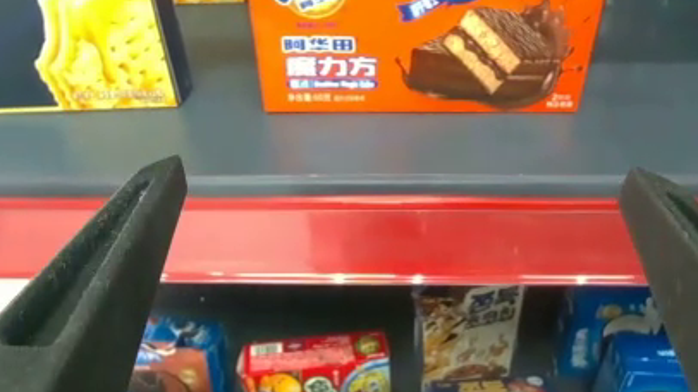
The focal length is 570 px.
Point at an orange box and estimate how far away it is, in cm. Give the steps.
Location: (423, 2)
Endpoints: (250, 6), (602, 6)
Size in the image = 602 - 250 = 352 px
Physical size ≈ 17.1 cm
Depth = focal length × physical size / size in the image = 570 × 17.1 / 352 = 27.7 cm
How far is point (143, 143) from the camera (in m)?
0.297
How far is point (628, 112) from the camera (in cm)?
31.5
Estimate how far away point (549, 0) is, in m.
0.272
